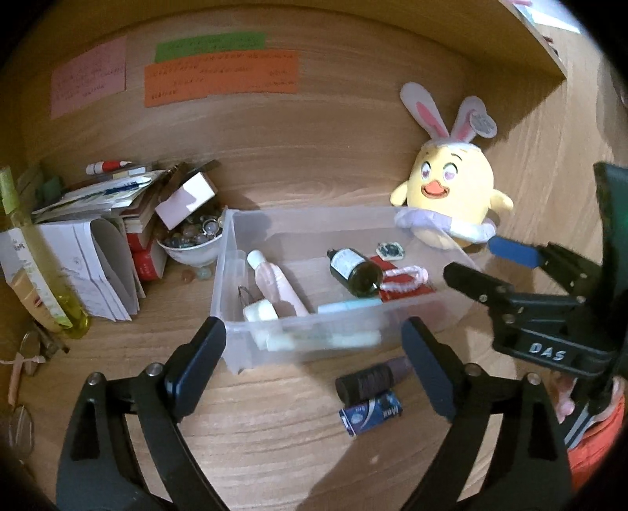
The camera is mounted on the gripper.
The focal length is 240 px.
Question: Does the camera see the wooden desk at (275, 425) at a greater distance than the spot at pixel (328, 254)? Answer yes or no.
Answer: no

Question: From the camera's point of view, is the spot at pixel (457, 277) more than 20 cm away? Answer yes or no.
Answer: no

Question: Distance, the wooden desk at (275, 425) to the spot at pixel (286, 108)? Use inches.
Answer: 14.2 in

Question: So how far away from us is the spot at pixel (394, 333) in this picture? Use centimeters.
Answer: 20.8 cm

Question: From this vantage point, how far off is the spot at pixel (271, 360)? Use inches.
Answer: 7.6 in

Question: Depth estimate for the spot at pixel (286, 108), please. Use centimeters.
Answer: 28.5 cm

